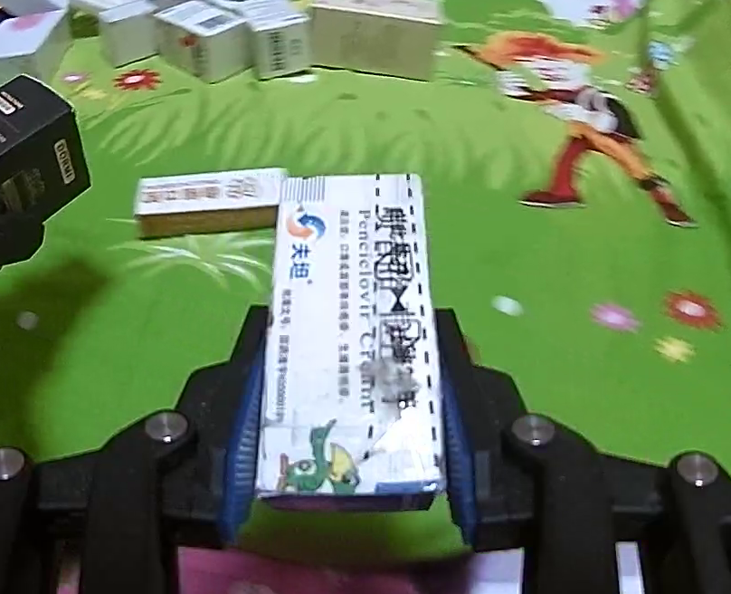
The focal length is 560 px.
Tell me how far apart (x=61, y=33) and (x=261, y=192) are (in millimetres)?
280

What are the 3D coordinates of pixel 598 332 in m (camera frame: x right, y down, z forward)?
(0.112, 0.021, 0.254)

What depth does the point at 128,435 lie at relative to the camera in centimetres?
8.0

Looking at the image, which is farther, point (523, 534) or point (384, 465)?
point (384, 465)

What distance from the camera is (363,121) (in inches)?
13.93

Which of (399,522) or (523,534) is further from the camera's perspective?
(399,522)

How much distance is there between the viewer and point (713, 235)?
0.984ft

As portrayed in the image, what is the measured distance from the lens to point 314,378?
10.4cm

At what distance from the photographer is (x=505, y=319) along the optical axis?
0.259 m

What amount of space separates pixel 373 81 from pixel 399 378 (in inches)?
13.19

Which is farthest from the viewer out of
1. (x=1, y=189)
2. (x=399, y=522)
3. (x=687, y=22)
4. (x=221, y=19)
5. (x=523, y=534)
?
(x=687, y=22)

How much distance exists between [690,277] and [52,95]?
0.324 m

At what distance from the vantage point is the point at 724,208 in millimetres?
303

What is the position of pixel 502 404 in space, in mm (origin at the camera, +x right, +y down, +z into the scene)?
(23, 19, 94)

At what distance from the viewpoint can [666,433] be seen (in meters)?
0.218

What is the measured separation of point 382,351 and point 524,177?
0.255 metres

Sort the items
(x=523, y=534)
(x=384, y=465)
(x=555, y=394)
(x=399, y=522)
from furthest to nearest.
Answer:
(x=555, y=394) > (x=399, y=522) > (x=384, y=465) > (x=523, y=534)

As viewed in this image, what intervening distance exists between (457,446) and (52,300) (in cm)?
22.9

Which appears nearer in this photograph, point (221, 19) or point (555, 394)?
point (555, 394)

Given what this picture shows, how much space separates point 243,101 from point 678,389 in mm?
321

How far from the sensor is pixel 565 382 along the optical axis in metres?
0.236

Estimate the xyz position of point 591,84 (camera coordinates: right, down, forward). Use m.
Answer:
(0.191, -0.169, 0.414)

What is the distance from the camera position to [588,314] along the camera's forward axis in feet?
0.856
